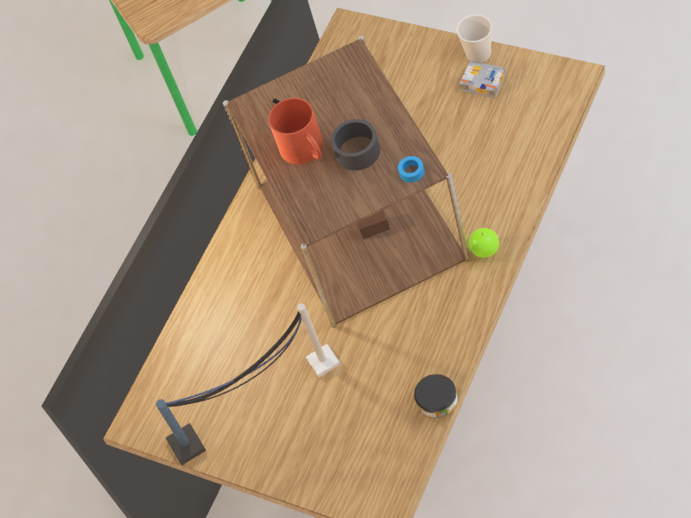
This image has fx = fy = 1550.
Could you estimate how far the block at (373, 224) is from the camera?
About 10.9 feet.
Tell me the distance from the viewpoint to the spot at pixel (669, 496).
It's roughly 12.5 feet from the lens.
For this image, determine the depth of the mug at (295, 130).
10.3 feet from the camera.
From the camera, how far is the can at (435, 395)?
I'd estimate 10.1 feet.
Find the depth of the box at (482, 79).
Estimated at 11.5 feet.
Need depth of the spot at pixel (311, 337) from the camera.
Its depth is about 10.2 feet.
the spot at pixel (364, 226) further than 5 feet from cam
yep
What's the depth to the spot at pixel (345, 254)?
Its depth is about 11.0 feet.
